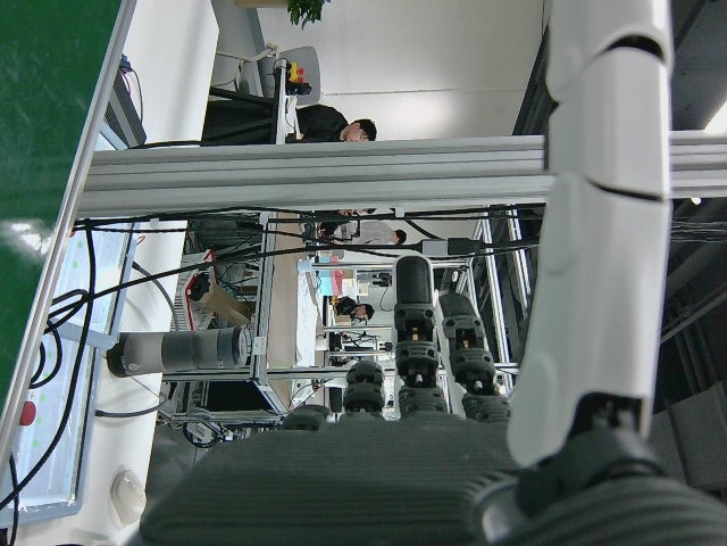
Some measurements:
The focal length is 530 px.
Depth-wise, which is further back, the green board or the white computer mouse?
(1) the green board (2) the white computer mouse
2
